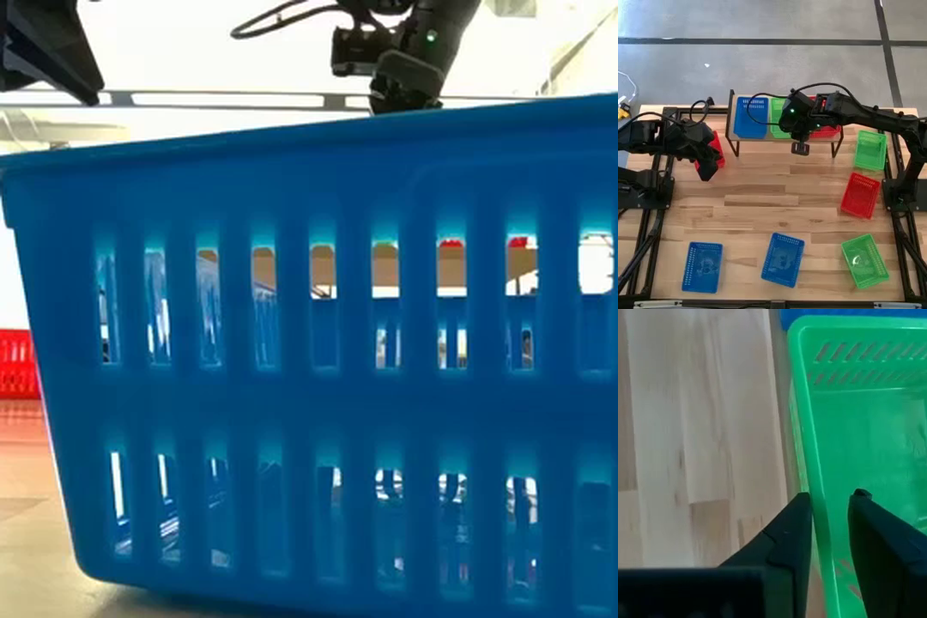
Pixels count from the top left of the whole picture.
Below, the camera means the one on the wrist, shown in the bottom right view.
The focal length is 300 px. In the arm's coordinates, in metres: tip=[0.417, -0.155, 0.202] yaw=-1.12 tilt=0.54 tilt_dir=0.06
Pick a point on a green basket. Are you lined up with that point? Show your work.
Green basket: pixel (920, 444)
Where the gripper would land: (766, 498)
Offset right in the image ≈ 0.077 m
Offset up in the image ≈ 0.035 m
Image right, in the arm's axes = (cos(yaw), sin(yaw)) = (cos(-1.12), sin(-1.12)) = (0.436, -0.900)
Image up, in the arm's axes = (-sin(yaw), cos(yaw)) = (0.900, 0.436)
Move = offset right × image right + offset up × image up = 0.077 × (0.436, -0.900) + 0.035 × (0.900, 0.436) = (0.065, -0.054) m
Target = tip + move = (0.417, -0.155) + (0.065, -0.054) = (0.482, -0.209) m
Length of the move = √(0.065² + (-0.054)²) = 0.085 m
Lined up (within 0.02 m)? 0.085 ≥ 0.02, so no
